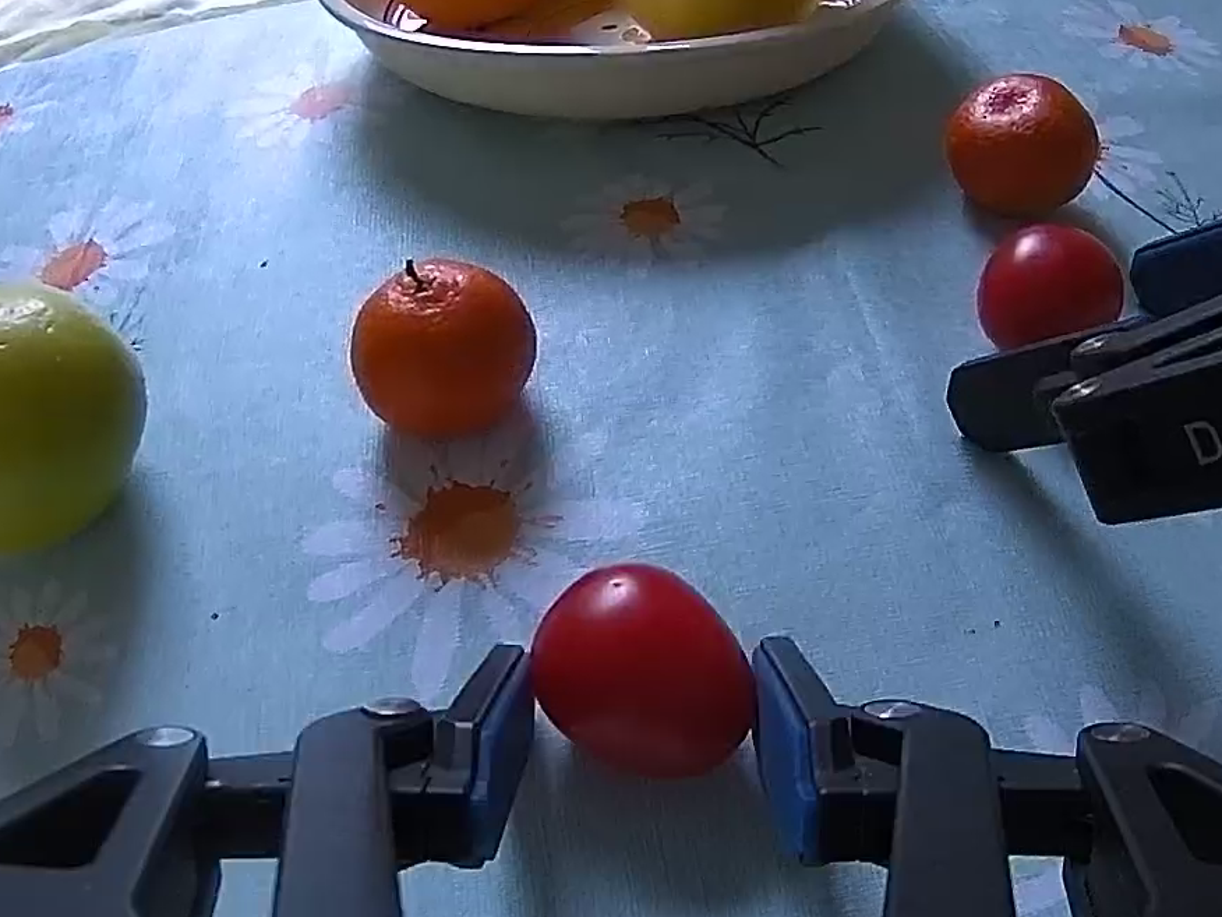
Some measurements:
to get centred horizontally in the frame, the green apple needs to go right.
Looking at the image, the red tomato seen at [643, 672] is positioned relative to the green apple in this vertical direction: down.
Which way the green apple moves to reach the red tomato seen at [643, 672], left or right in the image: right.
